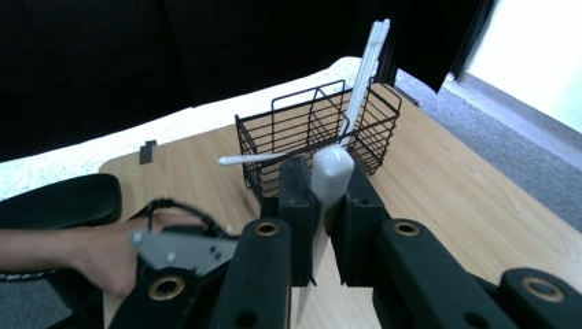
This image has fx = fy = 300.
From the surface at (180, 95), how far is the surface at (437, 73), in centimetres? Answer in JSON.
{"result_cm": 115.3}
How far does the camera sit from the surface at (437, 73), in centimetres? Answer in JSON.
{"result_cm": 134.6}
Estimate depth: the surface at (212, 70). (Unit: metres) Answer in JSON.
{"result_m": 1.303}
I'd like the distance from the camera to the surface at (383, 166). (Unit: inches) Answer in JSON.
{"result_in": 19.6}
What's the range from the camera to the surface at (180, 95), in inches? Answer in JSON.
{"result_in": 51.4}
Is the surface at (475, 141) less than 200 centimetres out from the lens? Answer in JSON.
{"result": true}
